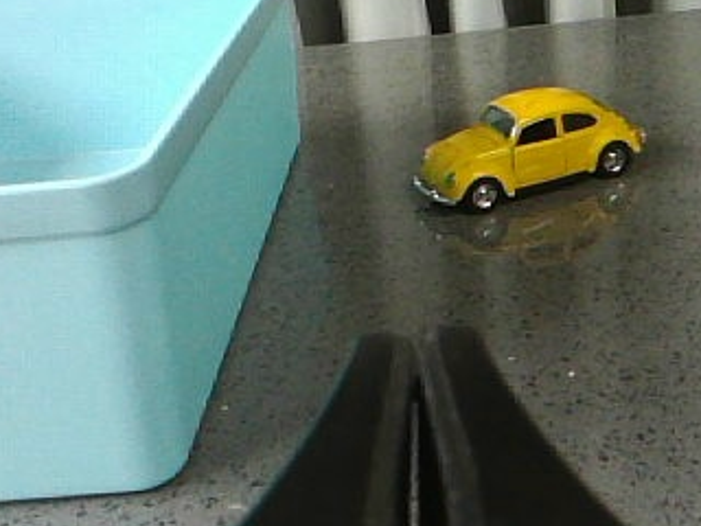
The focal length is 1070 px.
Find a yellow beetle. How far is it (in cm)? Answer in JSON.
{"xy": [533, 136], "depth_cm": 49.0}
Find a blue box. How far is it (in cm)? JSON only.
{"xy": [60, 275], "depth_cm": 29.0}
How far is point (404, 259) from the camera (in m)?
0.453
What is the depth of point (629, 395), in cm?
34.6
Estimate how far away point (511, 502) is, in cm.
7.8
